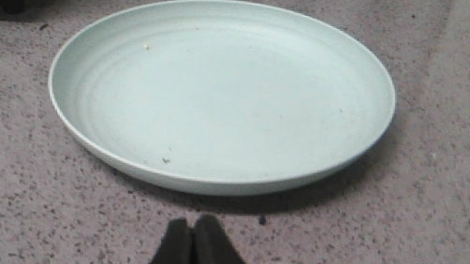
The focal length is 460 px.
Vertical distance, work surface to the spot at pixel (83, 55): 1.7cm.
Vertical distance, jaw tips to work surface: 7.2cm.
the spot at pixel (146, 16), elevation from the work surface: 2.2cm.
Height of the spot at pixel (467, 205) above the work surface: 0.0cm.
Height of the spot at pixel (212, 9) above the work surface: 2.2cm.
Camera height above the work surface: 16.8cm.
